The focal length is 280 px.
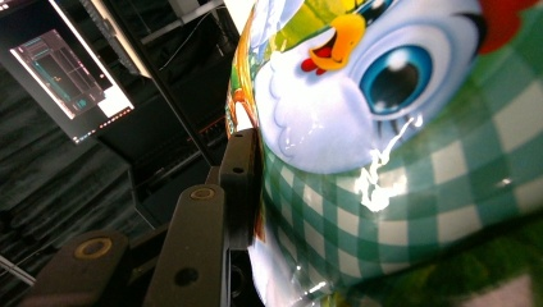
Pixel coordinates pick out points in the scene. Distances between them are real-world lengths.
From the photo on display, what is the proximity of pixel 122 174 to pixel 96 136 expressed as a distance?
2.198 ft

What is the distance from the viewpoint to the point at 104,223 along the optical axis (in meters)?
2.16

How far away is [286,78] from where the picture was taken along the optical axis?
80 millimetres

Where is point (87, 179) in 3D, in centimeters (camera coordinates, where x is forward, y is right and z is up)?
(200.9, -133.2, -19.6)

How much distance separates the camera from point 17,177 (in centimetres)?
182.3

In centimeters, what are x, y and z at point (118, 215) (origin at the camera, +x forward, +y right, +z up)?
(218.6, -120.3, -49.7)

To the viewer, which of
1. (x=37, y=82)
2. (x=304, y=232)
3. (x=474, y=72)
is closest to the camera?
(x=474, y=72)

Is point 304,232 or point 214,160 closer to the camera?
point 304,232

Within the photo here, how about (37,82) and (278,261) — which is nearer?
(278,261)

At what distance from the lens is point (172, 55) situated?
1786 mm

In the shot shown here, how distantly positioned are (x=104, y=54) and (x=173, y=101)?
78.6 cm

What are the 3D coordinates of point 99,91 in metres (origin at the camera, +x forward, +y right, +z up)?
(1.441, -0.894, 0.322)

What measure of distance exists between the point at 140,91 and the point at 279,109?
2.02 meters

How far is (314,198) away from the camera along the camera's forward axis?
73mm

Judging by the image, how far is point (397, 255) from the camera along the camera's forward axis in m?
0.06

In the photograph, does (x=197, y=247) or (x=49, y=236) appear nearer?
(x=197, y=247)

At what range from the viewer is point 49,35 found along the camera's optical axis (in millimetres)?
1316

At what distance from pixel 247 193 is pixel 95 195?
93.95 inches

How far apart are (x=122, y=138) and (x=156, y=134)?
224mm

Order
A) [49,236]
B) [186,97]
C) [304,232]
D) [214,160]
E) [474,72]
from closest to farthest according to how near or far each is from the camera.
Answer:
[474,72]
[304,232]
[214,160]
[186,97]
[49,236]

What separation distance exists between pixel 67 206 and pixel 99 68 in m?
1.18

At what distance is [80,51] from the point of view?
136.8 centimetres

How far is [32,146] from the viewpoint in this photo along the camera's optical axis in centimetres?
180.6
